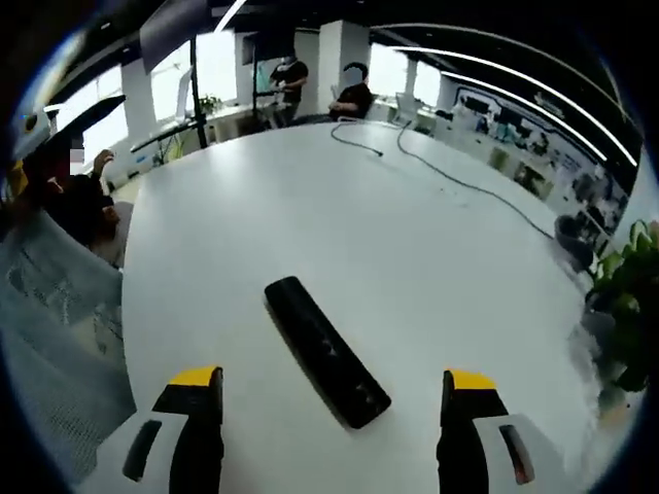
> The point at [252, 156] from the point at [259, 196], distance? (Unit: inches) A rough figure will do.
My estimate is 9 in.
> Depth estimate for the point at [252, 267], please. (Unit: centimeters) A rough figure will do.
It's 24 cm away.
